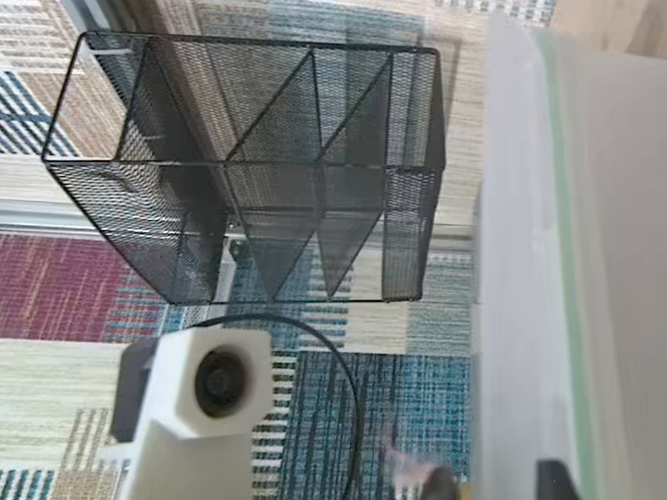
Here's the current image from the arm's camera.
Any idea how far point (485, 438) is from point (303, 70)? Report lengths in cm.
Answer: 47.0 cm
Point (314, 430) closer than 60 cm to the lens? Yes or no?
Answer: no
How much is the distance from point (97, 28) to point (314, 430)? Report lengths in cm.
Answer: 52.3 cm
